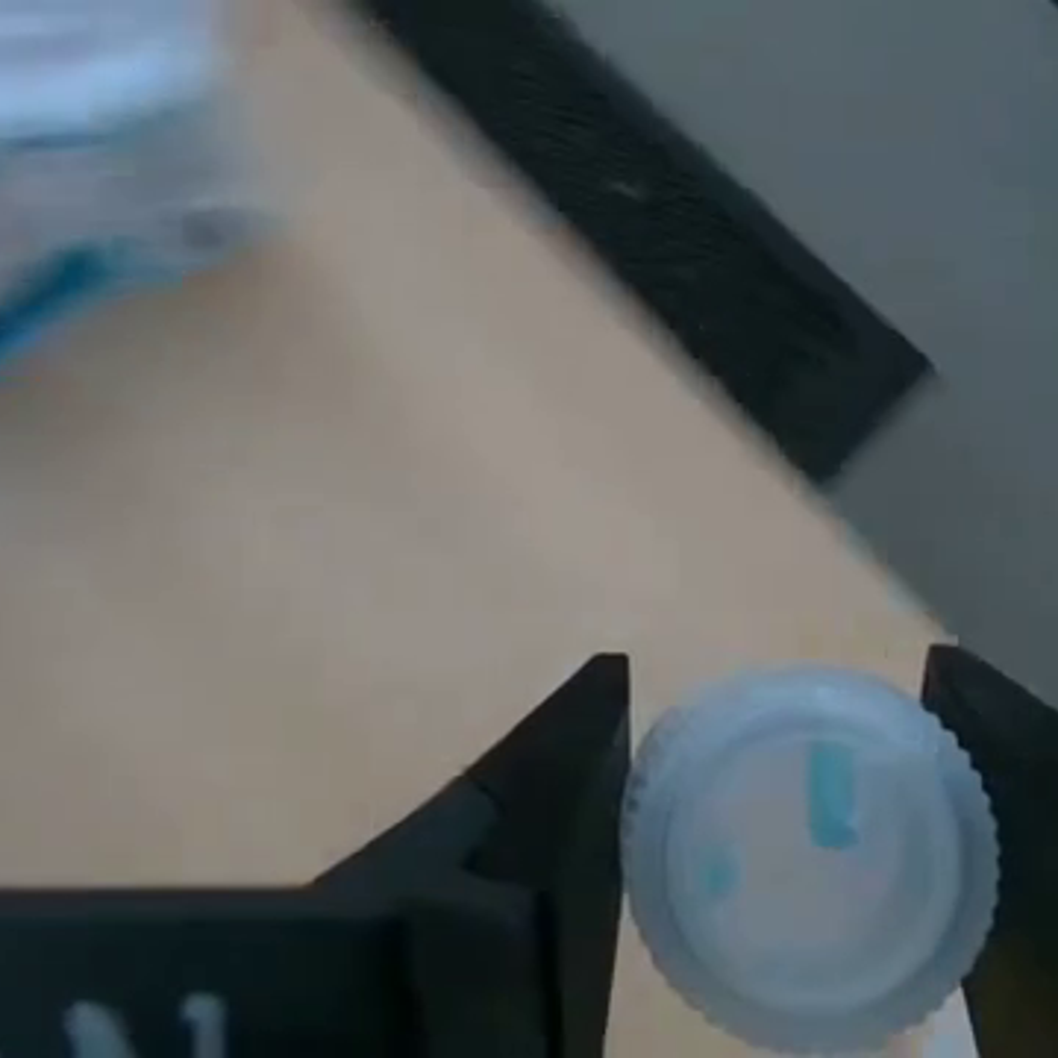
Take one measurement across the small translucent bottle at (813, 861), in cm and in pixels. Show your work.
True span ≈ 2.9 cm
Opposite edges: (624, 861), (997, 861)
Span in pixels = 997 − 624 = 373 px
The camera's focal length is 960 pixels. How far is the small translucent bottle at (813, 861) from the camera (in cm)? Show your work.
Distance from the camera = focal length × true span ÷ span in pixels = 960 × 2.9 ÷ 373 = 7.5 cm
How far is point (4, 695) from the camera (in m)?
0.201
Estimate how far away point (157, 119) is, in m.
0.176
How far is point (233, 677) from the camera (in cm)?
20.8
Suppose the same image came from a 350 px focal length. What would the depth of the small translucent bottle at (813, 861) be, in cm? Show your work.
Distance from the camera = focal length × true span ÷ span in pixels = 350 × 2.9 ÷ 373 = 2.7 cm
